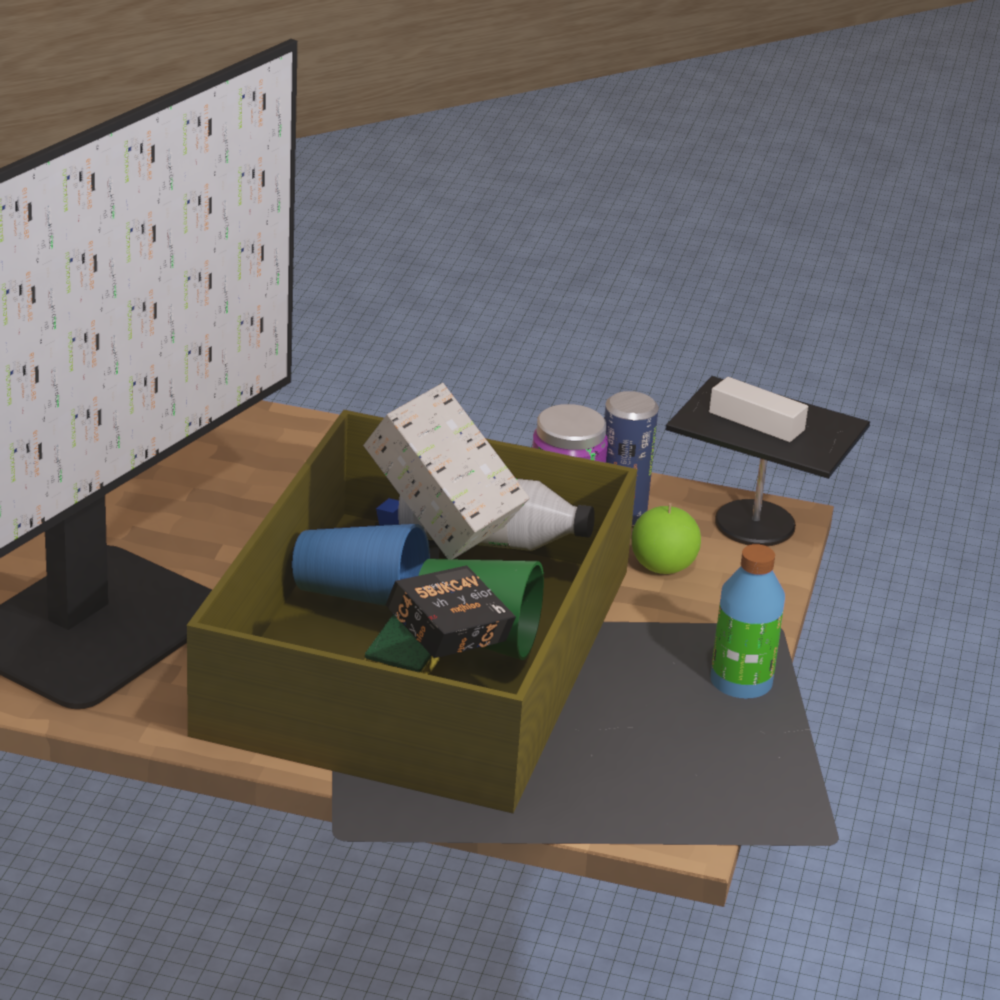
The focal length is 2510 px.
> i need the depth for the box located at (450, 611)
7.2 ft
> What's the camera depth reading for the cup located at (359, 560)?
7.6 ft
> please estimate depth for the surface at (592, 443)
8.1 ft
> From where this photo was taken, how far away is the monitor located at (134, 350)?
7.4 ft
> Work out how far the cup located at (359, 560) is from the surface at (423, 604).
0.5 ft
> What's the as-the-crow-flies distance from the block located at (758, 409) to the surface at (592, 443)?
0.6 ft
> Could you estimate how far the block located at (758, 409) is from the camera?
8.1 ft
